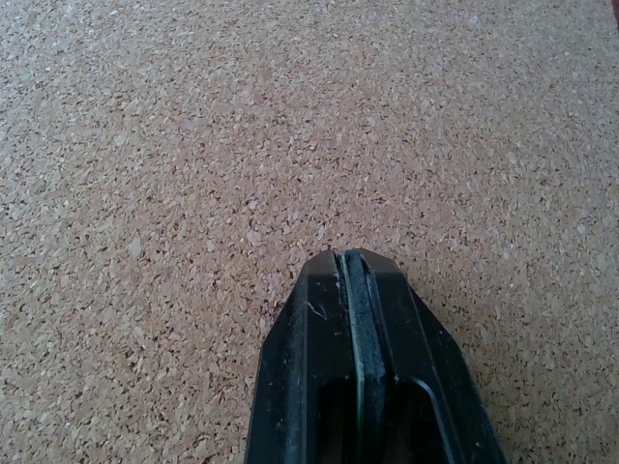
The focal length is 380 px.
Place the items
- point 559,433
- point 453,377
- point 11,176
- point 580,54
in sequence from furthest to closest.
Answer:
point 580,54, point 11,176, point 559,433, point 453,377

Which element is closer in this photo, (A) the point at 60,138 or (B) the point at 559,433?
(B) the point at 559,433

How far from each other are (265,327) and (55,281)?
0.190 feet

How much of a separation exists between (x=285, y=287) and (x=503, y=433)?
0.065 metres

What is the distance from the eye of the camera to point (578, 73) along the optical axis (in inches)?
5.66

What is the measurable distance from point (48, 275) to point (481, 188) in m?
0.129

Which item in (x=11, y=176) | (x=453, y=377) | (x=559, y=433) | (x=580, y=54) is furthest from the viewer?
(x=580, y=54)

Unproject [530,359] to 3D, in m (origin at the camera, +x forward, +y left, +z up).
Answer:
(0.100, -0.058, -0.033)

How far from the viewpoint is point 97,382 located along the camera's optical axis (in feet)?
0.301

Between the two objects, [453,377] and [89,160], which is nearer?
[453,377]

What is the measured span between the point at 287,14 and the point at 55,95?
90mm

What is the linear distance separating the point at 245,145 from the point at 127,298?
0.190 ft

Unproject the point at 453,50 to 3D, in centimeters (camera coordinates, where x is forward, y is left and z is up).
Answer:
(14.5, -5.5, 7.1)

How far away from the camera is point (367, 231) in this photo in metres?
0.112

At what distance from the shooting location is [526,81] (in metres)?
0.141

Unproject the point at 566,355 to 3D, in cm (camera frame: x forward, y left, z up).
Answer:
(10.1, -6.9, -3.2)

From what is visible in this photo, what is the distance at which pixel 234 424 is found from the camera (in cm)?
8.9

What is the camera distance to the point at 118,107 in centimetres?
12.6

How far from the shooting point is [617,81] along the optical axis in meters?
0.143

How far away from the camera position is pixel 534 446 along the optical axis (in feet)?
0.300

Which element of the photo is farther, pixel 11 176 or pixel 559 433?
pixel 11 176

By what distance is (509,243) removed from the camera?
113 millimetres

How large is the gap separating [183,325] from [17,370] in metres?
0.040
